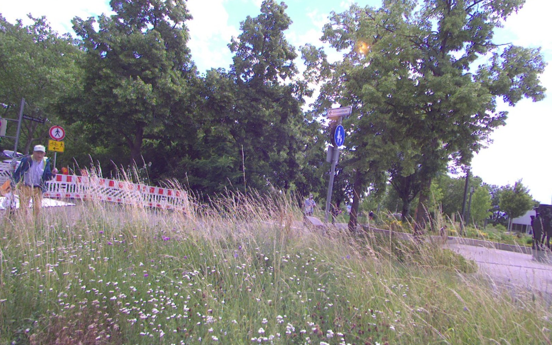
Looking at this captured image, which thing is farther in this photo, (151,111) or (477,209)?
(477,209)

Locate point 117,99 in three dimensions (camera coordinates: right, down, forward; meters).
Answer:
(-7.50, -3.31, 16.51)

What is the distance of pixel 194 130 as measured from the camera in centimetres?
1779

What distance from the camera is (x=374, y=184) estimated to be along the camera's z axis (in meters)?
18.6

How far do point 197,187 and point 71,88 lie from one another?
25.7ft

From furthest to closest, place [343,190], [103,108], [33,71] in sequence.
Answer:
[343,190], [33,71], [103,108]

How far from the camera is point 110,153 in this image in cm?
2132

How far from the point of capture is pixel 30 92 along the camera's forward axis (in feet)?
103

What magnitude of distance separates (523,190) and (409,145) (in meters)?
23.1

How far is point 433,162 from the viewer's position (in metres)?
11.4

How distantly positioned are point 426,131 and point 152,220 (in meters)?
9.69

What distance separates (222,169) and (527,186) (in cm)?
2933

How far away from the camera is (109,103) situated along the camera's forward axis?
52.7 feet

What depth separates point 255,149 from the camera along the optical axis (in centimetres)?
1869

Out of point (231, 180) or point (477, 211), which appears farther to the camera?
point (477, 211)

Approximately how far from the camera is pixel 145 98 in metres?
15.4

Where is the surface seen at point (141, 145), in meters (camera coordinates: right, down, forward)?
(-7.39, -1.42, 18.95)

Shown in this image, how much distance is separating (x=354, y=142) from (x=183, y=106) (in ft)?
32.2

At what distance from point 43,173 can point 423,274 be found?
782 cm

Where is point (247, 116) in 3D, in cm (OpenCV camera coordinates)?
(-178, -327, 2121)

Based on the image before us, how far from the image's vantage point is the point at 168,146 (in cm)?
1995

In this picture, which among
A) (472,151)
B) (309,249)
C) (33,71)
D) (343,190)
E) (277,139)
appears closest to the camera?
(309,249)

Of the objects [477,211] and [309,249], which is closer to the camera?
[309,249]
